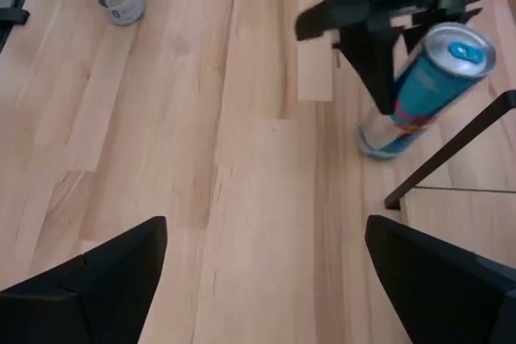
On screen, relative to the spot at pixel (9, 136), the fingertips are lower.
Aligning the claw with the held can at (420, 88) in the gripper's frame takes 12.7 cm right and 3.4 cm up.
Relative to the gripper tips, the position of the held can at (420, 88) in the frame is higher.
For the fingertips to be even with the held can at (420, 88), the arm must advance 14.9 cm.
